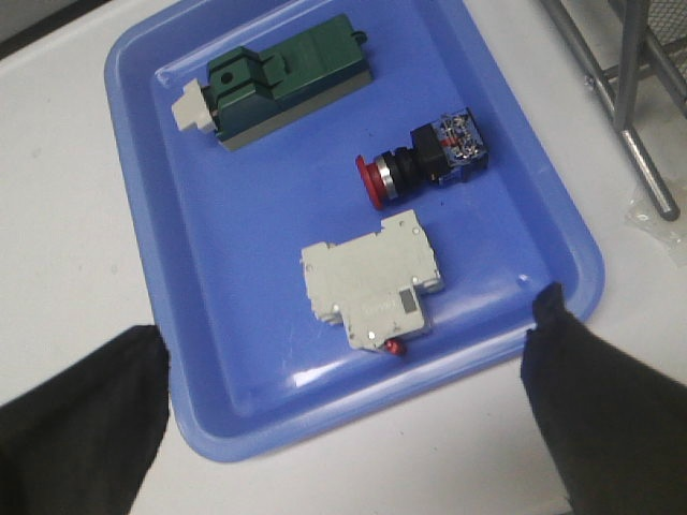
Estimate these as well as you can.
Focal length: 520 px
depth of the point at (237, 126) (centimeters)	37
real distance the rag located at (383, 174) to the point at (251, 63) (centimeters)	can't see any rag
